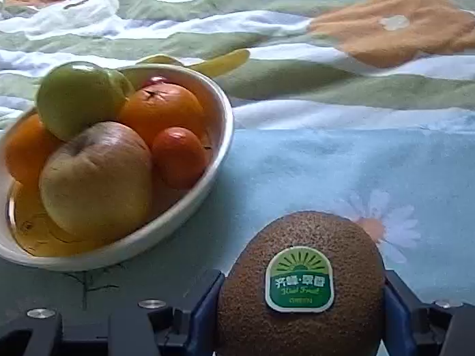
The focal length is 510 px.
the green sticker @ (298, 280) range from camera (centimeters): 12
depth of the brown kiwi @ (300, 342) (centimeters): 11
